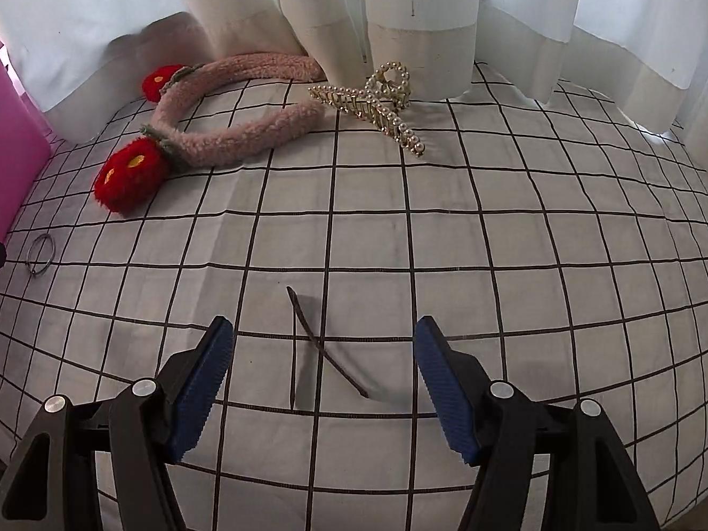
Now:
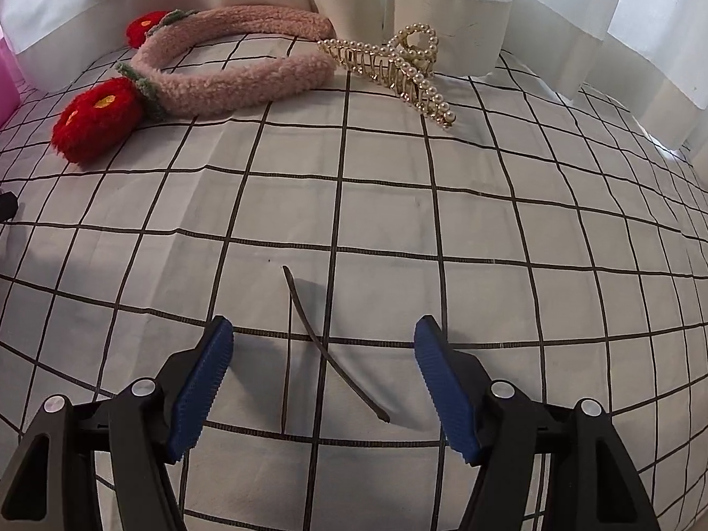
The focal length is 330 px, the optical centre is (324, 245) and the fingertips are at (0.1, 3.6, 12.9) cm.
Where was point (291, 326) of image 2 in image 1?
[295, 330]
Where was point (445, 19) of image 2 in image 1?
[414, 54]
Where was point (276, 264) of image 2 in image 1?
[283, 285]
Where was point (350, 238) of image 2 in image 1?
[339, 260]
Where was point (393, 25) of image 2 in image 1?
[372, 60]
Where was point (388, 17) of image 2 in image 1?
[368, 51]
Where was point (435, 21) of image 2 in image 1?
[406, 57]
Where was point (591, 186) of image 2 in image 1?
[562, 188]
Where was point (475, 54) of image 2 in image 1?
[446, 80]
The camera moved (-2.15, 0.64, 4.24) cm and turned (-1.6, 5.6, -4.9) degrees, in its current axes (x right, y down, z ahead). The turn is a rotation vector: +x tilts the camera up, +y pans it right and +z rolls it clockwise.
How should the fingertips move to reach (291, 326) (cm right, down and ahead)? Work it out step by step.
Match in image 1: (295, 330)
Lens distortion: small
Corrected for the turn = (295, 330) rotated by (1.6, -5.6, 4.9) degrees = (256, 317)
Shift in x = 256 - 291 = -35 px
Pixels from centre = 256 - 324 = -68 px
Depth = (focal length × move right - pixels from centre × move ahead) / shift = (330 × (-2.15) - (-68) × 4.24) / (-35) = (-709.5 - (-288.32)) / (-35) = -421.18 / (-35) = 12.0 cm
Right of the camera = (x - centre x) × depth / focal length = (291 - 324) × 12.0 / 330 = -1.2 cm
Down from the camera = (y - centre y) × depth / focal length = (326 - 245) × 12.0 / 330 = 2.9 cm
Offset = (right, down, depth) - fingertips = (-1.2, 2.9, 12.0) - (0.1, 3.6, 12.9) = (-1.3, -0.7, -0.9) cm
Between the fingers? yes
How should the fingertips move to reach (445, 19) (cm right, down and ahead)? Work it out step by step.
Match in image 1: (414, 54)
Lens distortion: too large to triangulate
Depth ≈ 17.0 cm
Right of the camera ≈ 8.1 cm
Down from the camera ≈ -15.0 cm
Offset = (right, down, depth) - fingertips = (8.1, -15.0, 17.0) - (0.1, 3.6, 12.9) = (8.0, -18.6, 4.1) cm
Between the fingers? no
